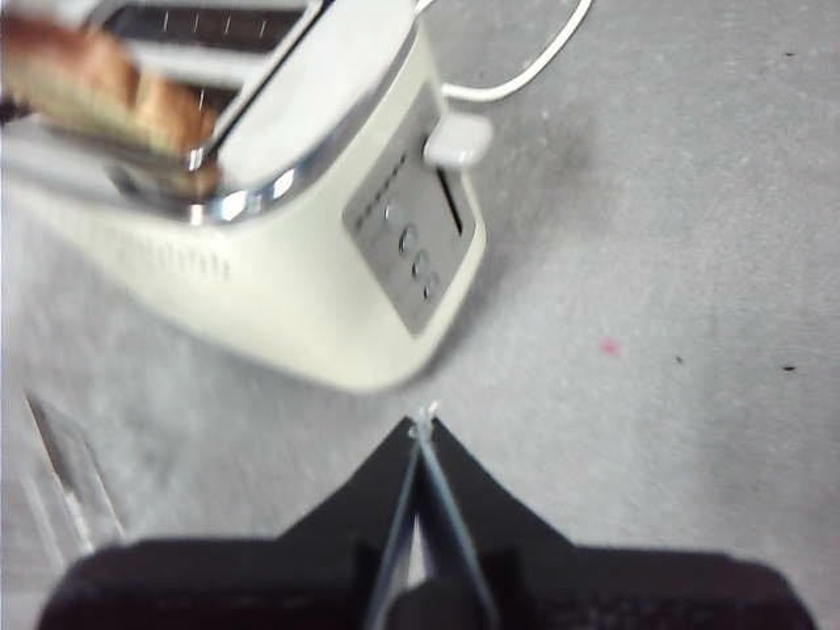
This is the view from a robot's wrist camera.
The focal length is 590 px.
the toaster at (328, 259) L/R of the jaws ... Left
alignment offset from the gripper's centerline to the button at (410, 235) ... 1.0 cm left and 0.3 cm up
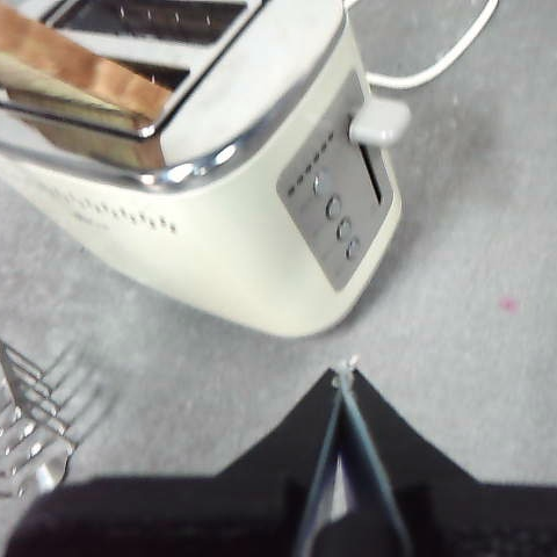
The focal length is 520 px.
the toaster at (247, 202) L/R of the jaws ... Left
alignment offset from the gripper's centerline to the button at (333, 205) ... 1.0 cm left and 0.4 cm up
